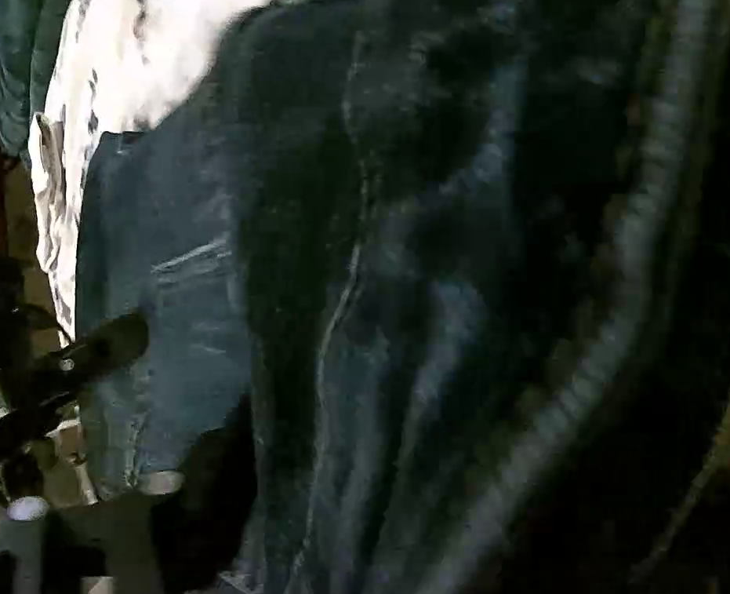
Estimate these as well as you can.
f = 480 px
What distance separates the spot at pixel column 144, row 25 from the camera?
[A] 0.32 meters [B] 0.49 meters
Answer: A
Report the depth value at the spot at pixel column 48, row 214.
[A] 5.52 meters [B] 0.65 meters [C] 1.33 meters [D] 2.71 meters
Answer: B
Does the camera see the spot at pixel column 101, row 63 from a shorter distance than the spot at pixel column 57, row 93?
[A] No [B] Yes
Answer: B
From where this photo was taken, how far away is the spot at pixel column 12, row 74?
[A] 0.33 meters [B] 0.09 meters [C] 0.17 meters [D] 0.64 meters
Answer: D
